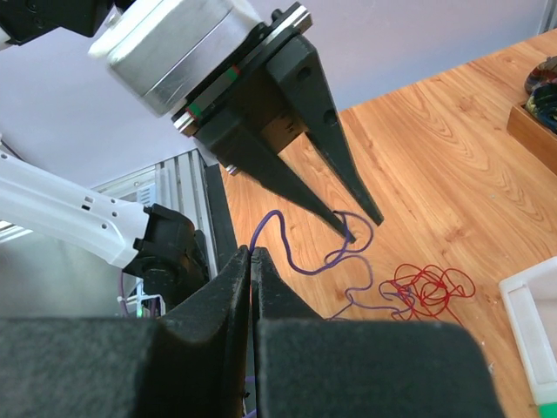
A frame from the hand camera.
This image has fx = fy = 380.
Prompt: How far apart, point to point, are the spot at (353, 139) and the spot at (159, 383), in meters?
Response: It comes to 0.64 meters.

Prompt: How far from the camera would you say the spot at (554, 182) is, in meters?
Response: 0.50 meters or so.

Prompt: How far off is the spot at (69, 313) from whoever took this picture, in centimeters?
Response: Around 56 centimeters.

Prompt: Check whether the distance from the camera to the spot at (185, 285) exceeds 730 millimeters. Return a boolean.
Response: false

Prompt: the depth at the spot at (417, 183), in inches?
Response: Around 22 inches.

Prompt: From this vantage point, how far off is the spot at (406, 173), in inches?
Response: Close to 22 inches.

